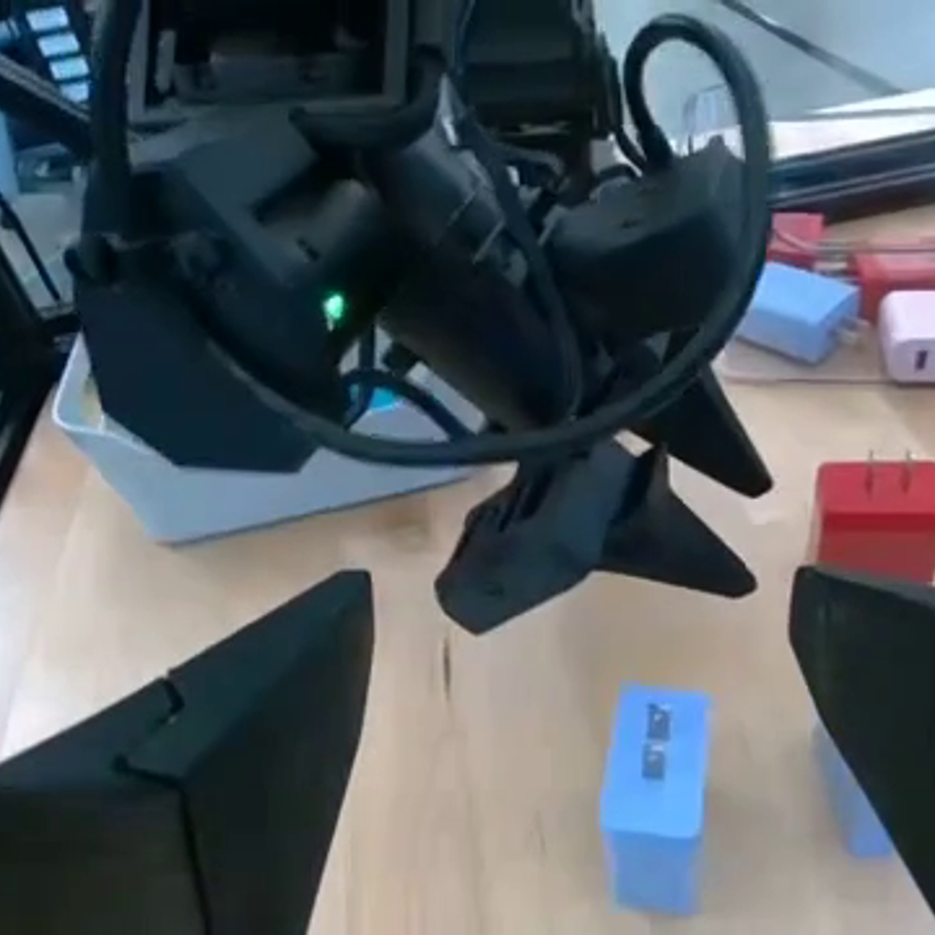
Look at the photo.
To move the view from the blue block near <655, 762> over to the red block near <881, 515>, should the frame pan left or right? right
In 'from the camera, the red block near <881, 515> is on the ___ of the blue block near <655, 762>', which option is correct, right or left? right
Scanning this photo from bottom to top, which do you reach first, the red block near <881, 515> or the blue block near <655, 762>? the blue block
